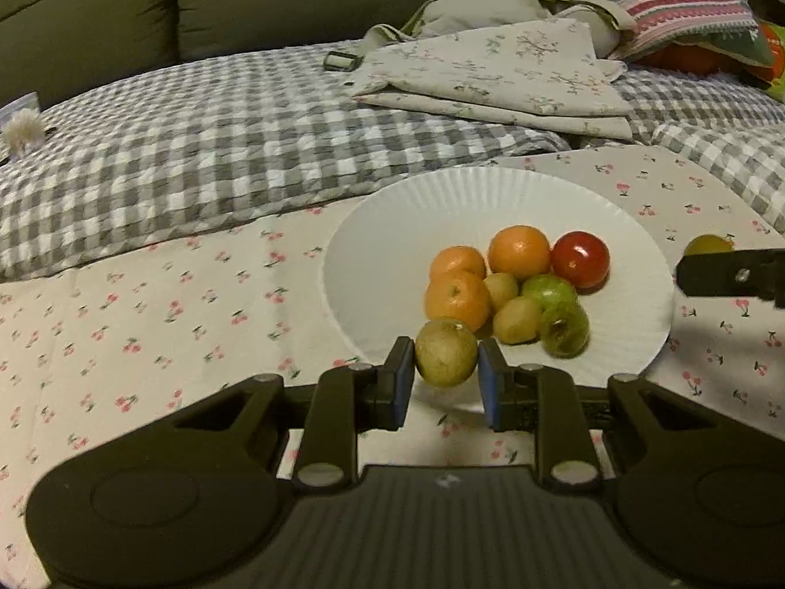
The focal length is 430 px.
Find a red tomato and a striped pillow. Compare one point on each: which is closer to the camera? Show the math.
Red tomato: at (579, 255), depth ~ 25.4 cm
Striped pillow: at (676, 1), depth ~ 51.5 cm
Depths: 25.4 < 51.5
Closer: red tomato
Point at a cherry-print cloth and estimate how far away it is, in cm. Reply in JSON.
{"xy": [99, 349], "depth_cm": 23.0}
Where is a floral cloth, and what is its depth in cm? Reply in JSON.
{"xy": [544, 56], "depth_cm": 52.3}
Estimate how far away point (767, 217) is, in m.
0.32
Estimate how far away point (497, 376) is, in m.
0.11
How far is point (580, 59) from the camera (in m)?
0.52
